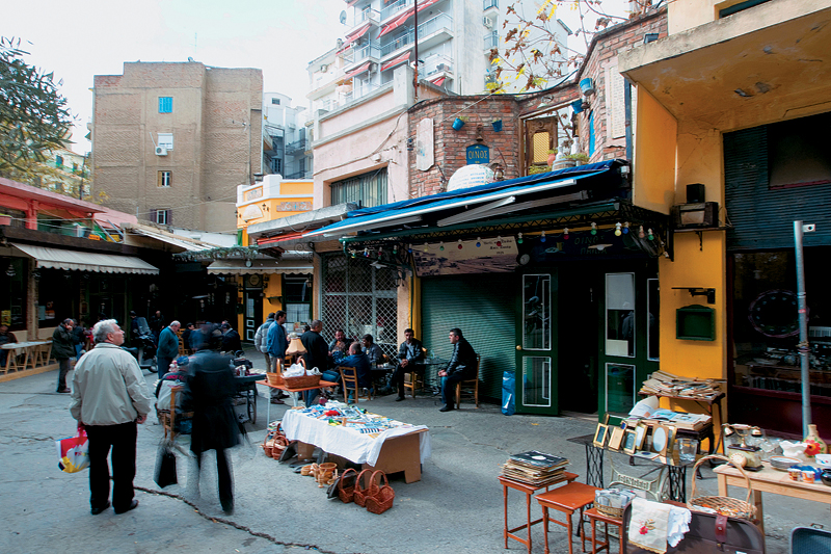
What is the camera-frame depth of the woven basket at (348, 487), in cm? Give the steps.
Edges: (349, 468), (344, 502)
True size across the view ≈ 36.9 cm
Size in the image = √((349 − 344)² + (502 − 468)²) = 34 px
Focal length ≈ 510 px
Depth = focal length × true size / size in the image = 510 × 36.9 / 34 = 553.5 cm
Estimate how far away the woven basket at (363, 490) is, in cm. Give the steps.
Edges: (365, 468), (358, 505)
True size across the view ≈ 38.3 cm
Size in the image = √((365 − 358)² + (505 − 468)²) = 38 px
Depth = focal length × true size / size in the image = 510 × 38.3 / 38 = 514.0 cm
